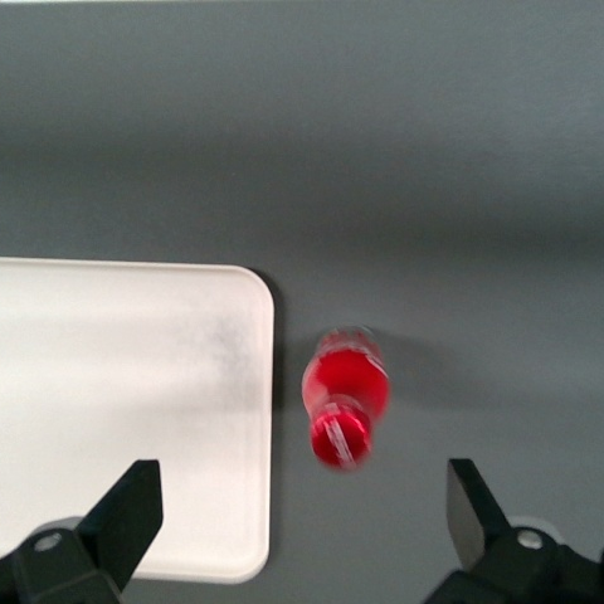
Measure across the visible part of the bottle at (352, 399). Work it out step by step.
True size ≈ 4.7 cm
Edge pixels: (303, 399), (388, 399)
Size in pixels = 388 - 303 = 85 px
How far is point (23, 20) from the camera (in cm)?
36.6
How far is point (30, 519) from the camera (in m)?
0.40
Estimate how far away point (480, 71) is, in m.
0.36
